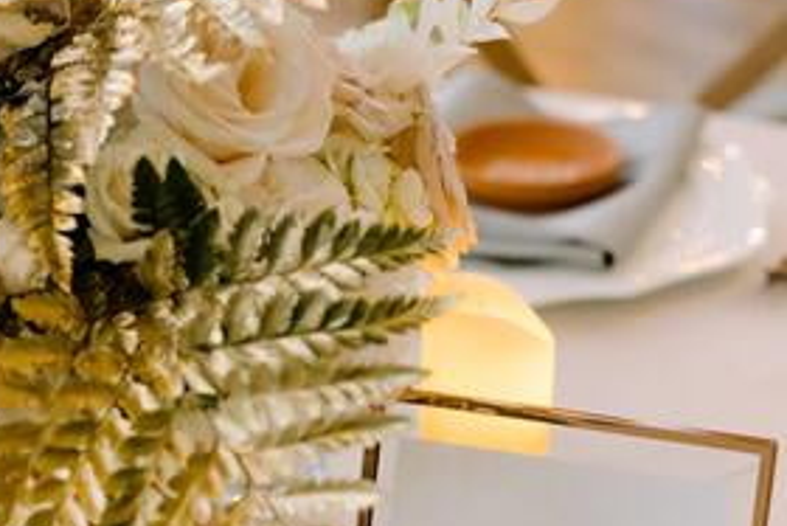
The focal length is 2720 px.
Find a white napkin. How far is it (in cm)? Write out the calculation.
Pixel: (591, 217)
Opposite edges: (451, 127), (670, 189)
Size in pixels = sqrt((670 - 451)**2 + (189 - 127)**2) = 228 px
Physical size ~ 11.8 cm
Depth = focal length * physical size / size in pixels = 2720 * 11.8 / 228 = 140.8 cm
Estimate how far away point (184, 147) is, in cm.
89.2
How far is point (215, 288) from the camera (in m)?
0.860
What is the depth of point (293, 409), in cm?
82.4
